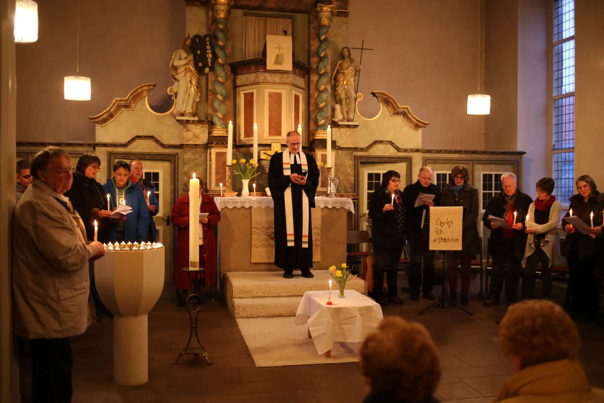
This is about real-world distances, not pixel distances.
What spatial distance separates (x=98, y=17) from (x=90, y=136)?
7.44 ft

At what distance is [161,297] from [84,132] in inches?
185

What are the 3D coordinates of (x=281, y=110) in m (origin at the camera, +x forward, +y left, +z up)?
(8.91, 0.33, 1.49)

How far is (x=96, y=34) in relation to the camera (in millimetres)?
10438

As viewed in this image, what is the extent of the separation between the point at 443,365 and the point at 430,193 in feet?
9.94

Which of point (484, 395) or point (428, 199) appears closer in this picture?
point (484, 395)

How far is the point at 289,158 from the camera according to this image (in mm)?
6734

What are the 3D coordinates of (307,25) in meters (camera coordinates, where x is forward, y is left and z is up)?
(9.83, -0.10, 3.17)

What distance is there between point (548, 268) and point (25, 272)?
5585 millimetres

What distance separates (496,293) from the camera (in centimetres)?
684

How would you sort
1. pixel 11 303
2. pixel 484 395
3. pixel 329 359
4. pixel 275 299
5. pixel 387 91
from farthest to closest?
pixel 387 91 → pixel 275 299 → pixel 329 359 → pixel 484 395 → pixel 11 303

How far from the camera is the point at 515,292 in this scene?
6.54 metres

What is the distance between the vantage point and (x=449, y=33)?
39.3 ft

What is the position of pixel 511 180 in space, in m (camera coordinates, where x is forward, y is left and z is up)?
(6.59, -2.52, 0.25)

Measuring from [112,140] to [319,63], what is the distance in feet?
12.1

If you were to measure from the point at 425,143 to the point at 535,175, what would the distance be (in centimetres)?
232

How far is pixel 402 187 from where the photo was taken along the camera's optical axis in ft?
32.5

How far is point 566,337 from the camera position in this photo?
161 centimetres

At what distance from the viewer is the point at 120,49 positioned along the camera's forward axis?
10578 millimetres

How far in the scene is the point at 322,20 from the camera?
9422 millimetres

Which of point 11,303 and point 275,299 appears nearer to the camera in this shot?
point 11,303

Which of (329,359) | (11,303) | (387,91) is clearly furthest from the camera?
(387,91)

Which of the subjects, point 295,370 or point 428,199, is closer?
point 295,370
